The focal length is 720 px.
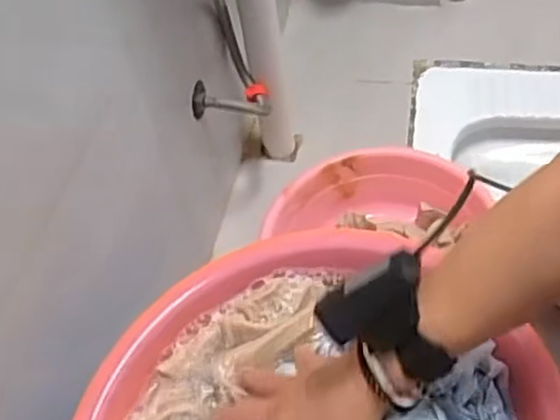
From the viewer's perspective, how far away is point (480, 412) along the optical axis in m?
0.52

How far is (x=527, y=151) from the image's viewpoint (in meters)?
1.13

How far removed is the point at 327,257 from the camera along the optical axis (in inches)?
24.58

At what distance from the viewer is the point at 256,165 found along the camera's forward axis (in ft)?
3.57

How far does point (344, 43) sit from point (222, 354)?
740 millimetres

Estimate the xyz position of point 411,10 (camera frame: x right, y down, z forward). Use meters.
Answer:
(0.238, -0.364, 1.266)

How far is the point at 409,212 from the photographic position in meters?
1.00

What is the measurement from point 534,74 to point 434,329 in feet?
2.79

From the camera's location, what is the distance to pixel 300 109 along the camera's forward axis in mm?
1127

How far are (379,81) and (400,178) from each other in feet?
0.88

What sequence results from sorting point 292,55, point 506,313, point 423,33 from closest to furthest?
point 506,313
point 292,55
point 423,33

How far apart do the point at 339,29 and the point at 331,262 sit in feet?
2.31

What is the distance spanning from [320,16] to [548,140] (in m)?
0.45

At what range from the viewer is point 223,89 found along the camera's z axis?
0.98 metres

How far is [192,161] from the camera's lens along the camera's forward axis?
3.297 ft

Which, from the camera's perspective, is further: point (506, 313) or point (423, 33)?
point (423, 33)

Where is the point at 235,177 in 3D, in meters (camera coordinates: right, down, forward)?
(-0.061, -0.049, 1.066)

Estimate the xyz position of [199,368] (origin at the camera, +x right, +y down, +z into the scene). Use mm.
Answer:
(-59, 122, 605)

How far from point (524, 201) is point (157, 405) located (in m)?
0.32

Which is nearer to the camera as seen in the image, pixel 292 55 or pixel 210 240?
pixel 210 240

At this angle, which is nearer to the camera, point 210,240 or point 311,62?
point 210,240

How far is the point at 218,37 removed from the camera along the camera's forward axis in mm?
926

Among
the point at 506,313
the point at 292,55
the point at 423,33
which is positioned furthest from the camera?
the point at 423,33
